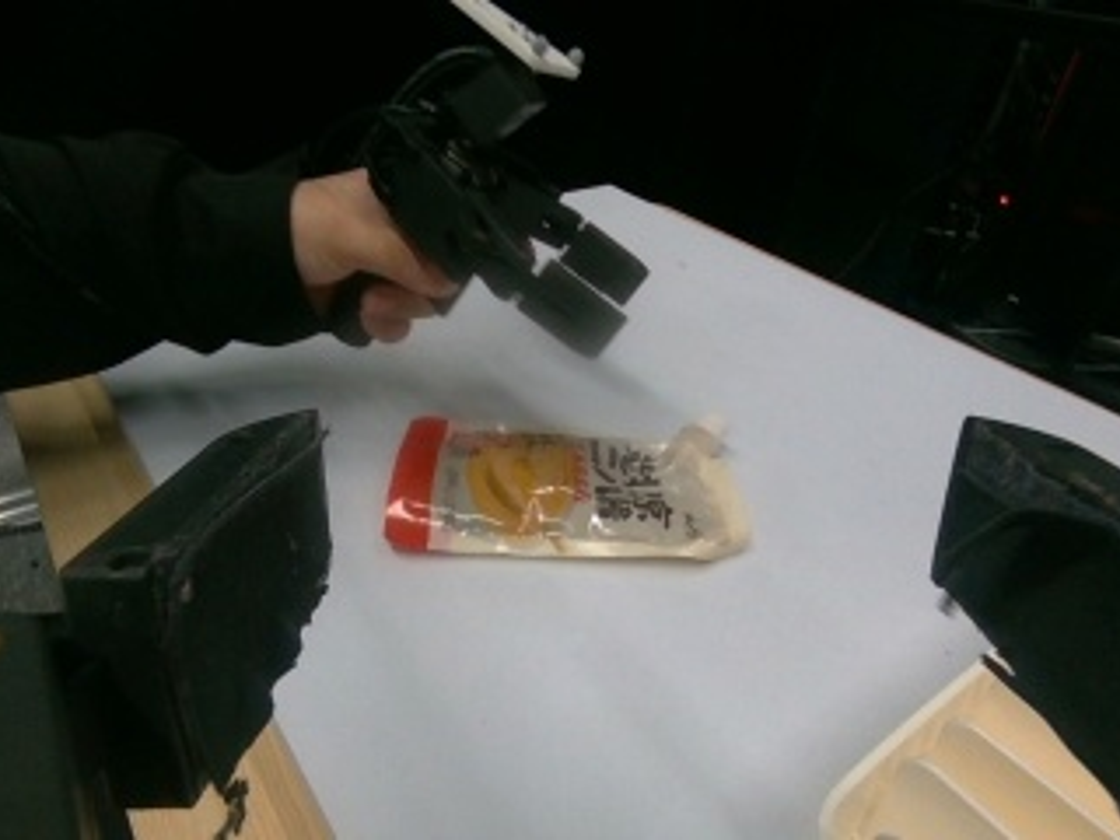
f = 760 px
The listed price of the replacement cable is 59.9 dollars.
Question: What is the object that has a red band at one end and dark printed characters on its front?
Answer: It is a flexible plastic packaging pouch.

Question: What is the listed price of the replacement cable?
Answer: 59.9 dollars

Question: What is the longest dimension of the pouch at pixel <568, 491> (inches)? Just the number.
Answer: 6.7

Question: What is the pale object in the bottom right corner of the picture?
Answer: A tray with ridges

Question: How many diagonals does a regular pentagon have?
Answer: Five diagonals

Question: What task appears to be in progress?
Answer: Handling an item with grippers

